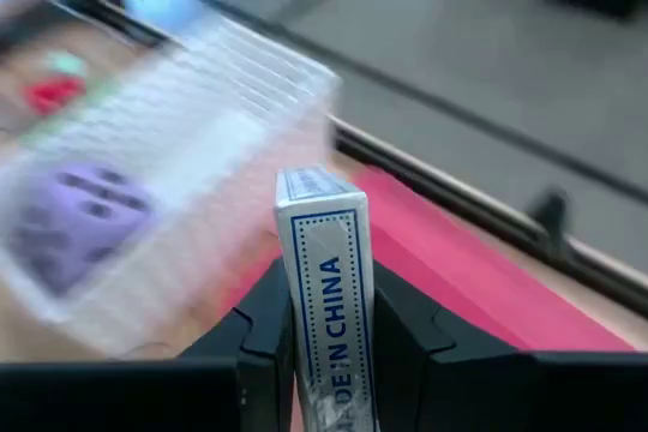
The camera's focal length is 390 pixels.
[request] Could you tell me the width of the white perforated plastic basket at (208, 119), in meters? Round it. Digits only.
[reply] 0.18
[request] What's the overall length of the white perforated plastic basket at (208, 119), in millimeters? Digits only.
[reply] 282
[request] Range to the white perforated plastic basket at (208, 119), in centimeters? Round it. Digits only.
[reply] 45
